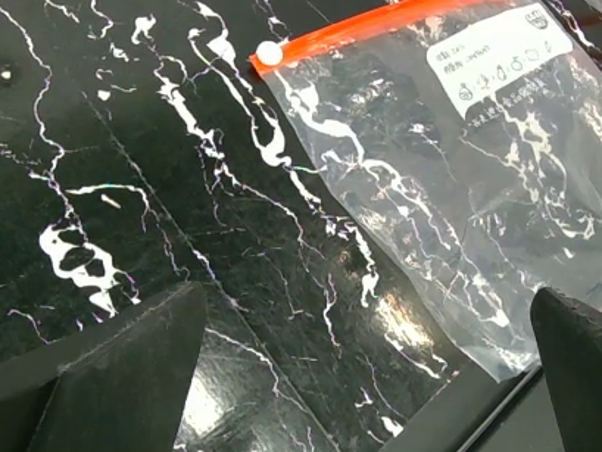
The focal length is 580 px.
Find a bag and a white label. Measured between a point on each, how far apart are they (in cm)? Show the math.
Bag: pixel (451, 114), depth ≈ 42.4 cm
White label: pixel (502, 47), depth ≈ 43.3 cm
Difference in the image plane ≈ 6.6 cm
Depth difference = 43.3 - 42.4 = 0.9 cm
Total distance = sqrt(difference in the image plane^2 + depth difference^2) = sqrt(6.6^2 + 0.9^2) = 6.7 cm
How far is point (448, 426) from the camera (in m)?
0.346
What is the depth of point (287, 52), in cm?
38.3
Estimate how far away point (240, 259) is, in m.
0.327
